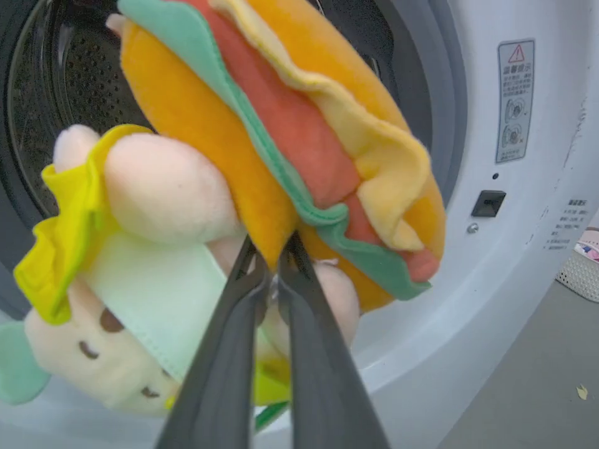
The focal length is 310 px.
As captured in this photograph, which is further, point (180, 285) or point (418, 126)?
point (418, 126)

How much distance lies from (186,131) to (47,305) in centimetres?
6.3

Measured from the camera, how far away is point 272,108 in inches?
3.07

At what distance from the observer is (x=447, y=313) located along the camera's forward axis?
287 mm

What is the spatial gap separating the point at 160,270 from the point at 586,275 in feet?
4.296

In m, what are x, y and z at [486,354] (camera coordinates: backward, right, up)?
(-0.317, 0.188, -0.131)

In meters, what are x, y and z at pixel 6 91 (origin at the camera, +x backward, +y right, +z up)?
(-0.177, -0.191, 0.087)

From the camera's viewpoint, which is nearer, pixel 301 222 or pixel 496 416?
pixel 301 222

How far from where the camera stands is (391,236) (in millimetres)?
90

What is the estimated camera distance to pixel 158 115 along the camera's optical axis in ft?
0.276

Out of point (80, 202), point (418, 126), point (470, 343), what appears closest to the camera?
point (80, 202)

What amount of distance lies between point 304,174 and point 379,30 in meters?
0.156

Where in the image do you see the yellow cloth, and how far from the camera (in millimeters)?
(70, 217), 83 millimeters

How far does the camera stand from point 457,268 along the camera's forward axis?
10.65 inches

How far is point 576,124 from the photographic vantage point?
0.204 metres

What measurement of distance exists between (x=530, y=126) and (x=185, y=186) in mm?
244

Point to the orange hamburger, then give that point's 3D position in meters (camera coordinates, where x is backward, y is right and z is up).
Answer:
(232,155), at (-0.083, -0.019, 0.019)

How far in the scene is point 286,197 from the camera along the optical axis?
3.46 inches

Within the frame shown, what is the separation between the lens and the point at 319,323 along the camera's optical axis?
0.068 metres

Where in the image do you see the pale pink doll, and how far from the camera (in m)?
[156, 187], 0.078 m
